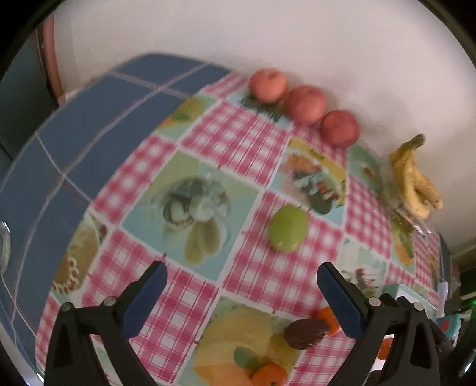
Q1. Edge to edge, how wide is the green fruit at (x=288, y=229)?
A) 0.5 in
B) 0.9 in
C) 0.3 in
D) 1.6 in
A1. D

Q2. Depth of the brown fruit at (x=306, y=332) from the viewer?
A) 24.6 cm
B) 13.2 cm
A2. B

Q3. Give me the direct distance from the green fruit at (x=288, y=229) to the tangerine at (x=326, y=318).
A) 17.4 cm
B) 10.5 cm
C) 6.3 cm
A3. B

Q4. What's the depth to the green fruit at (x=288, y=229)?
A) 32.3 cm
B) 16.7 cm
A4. B

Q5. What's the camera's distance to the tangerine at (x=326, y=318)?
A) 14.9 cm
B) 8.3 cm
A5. A

